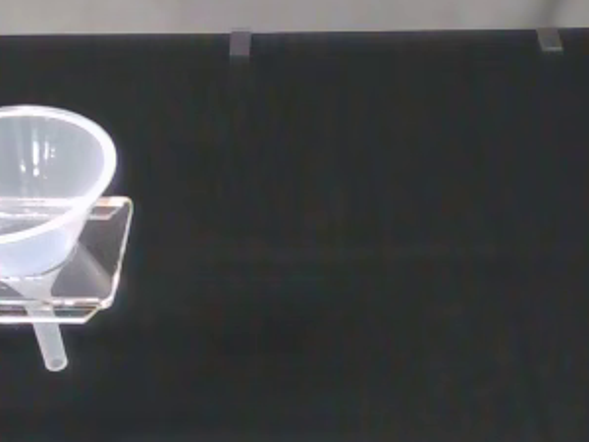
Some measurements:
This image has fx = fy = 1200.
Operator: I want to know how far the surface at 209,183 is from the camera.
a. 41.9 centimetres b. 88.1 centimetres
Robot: b. 88.1 centimetres
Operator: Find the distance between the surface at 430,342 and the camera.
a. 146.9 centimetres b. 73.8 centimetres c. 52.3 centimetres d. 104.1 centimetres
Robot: b. 73.8 centimetres
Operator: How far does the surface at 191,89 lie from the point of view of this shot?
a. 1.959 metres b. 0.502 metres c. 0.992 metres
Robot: c. 0.992 metres
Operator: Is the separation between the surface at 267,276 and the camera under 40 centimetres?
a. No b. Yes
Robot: a. No
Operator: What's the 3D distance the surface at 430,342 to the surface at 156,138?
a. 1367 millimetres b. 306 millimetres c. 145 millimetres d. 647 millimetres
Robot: b. 306 millimetres
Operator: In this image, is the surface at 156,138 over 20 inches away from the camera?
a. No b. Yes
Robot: b. Yes
